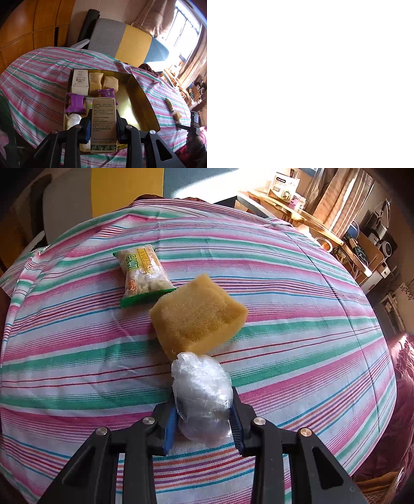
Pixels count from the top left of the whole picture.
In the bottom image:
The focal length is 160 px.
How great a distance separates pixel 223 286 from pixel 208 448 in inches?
6.78

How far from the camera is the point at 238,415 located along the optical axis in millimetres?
82

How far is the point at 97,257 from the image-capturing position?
182 mm

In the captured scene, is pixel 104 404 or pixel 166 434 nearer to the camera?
pixel 166 434

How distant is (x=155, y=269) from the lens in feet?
0.500

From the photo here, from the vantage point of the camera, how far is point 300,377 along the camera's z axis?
5.65 inches

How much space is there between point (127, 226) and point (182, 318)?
0.921ft

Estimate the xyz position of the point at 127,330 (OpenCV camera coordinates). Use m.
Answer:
(-0.073, -0.018, 0.141)

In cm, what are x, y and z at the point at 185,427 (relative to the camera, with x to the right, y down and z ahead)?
(-1.2, 5.2, 9.5)

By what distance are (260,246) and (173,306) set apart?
24.4 centimetres

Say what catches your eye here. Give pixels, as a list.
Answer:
- cluttered wooden shelf (304, 217)

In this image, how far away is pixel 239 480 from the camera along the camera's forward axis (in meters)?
0.096

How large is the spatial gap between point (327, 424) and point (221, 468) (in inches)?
5.06

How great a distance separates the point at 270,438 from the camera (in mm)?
61

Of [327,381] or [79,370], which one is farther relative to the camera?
[327,381]

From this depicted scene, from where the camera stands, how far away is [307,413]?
0.419 ft

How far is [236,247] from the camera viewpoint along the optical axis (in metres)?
0.226

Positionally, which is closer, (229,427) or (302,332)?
(229,427)
